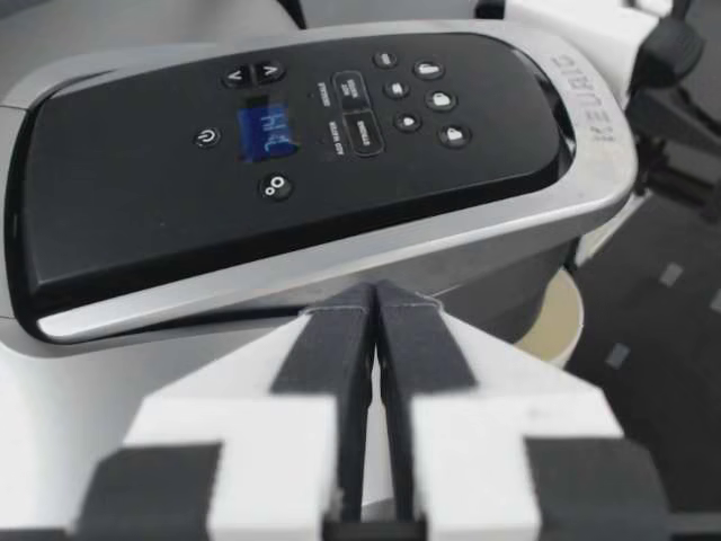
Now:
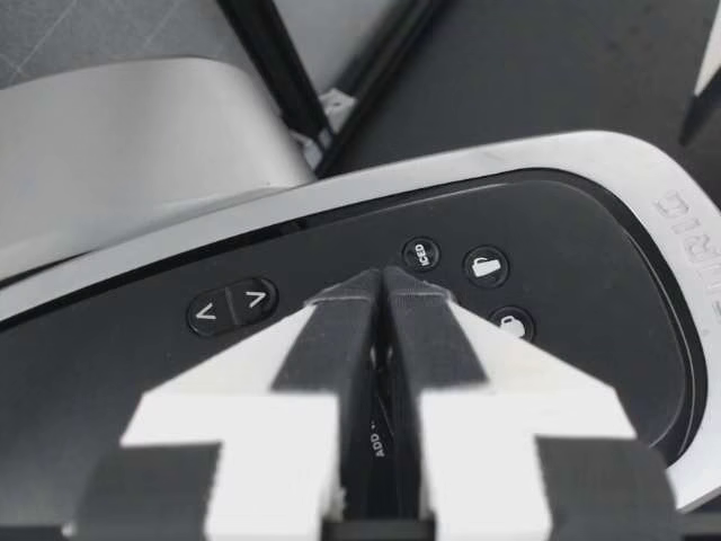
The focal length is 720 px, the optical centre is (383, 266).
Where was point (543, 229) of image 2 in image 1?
[472, 58]
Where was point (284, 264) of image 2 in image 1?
[293, 57]
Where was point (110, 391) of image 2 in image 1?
[159, 115]
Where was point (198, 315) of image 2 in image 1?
[229, 76]
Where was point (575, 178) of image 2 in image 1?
[497, 39]
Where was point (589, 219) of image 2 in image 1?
[504, 57]
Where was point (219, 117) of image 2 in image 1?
[262, 18]
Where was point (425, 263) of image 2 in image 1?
[387, 62]
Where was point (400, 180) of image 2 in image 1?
[379, 29]
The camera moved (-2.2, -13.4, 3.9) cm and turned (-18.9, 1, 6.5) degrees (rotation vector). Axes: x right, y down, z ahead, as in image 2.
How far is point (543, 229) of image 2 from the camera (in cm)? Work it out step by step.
In image 1: (472, 58)
Lens distortion: small
Corrected for the turn = (472, 58) rotated by (18.9, -1, -6.5) degrees = (430, -248)
Disparity in y = -248 − 229 = -477 px
Pixels from centre = -248 − 266 = -514 px
Depth = (focal length × move down − pixels from centre × move ahead) / disparity = (720 × (-13.4) − (-514) × 3.9) / (-477) = (-9648 − (-2004.6)) / (-477) = -7643.4 / (-477) = 16.0 cm
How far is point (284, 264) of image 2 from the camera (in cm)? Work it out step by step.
In image 1: (293, 57)
Lens distortion: small
Corrected for the turn = (293, 57) rotated by (18.9, -1, -6.5) degrees = (221, -225)
Disparity in y = -225 − 264 = -489 px
Pixels from centre = -225 − 266 = -491 px
Depth = (focal length × move down − pixels from centre × move ahead) / disparity = (720 × (-13.4) − (-491) × 3.9) / (-489) = (-9648 − (-1914.9)) / (-489) = -7733.1 / (-489) = 15.8 cm
